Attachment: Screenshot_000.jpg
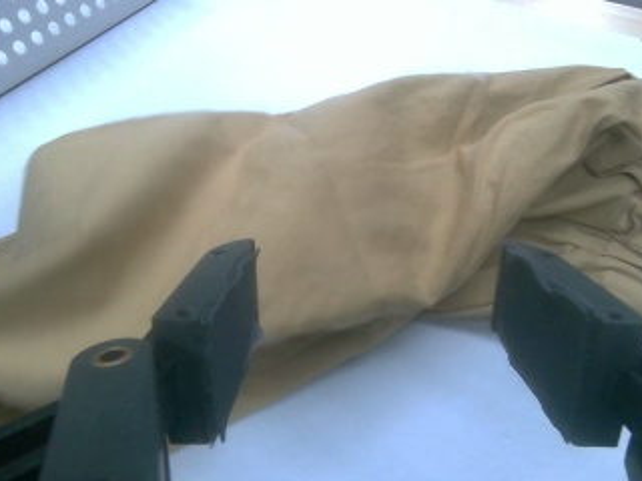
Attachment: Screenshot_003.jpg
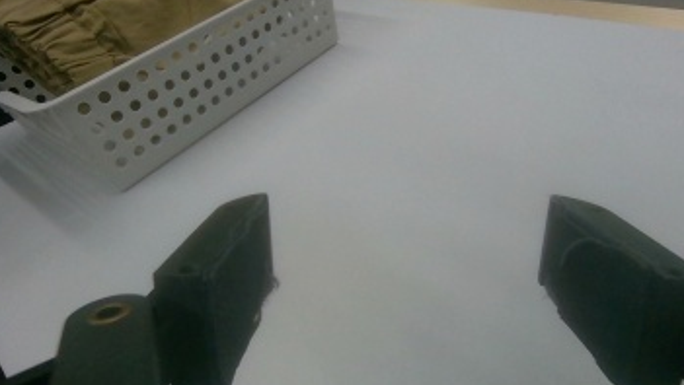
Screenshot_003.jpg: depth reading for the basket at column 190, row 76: 337 mm
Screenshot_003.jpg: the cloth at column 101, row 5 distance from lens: 344 mm
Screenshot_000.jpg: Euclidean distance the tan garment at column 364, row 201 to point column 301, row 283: 51 mm
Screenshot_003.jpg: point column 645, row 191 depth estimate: 232 mm
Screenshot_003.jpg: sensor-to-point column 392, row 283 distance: 221 mm
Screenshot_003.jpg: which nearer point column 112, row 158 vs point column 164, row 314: Point column 164, row 314
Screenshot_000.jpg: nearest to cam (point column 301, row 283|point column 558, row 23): Point column 301, row 283
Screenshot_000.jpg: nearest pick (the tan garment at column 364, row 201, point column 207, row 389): Point column 207, row 389
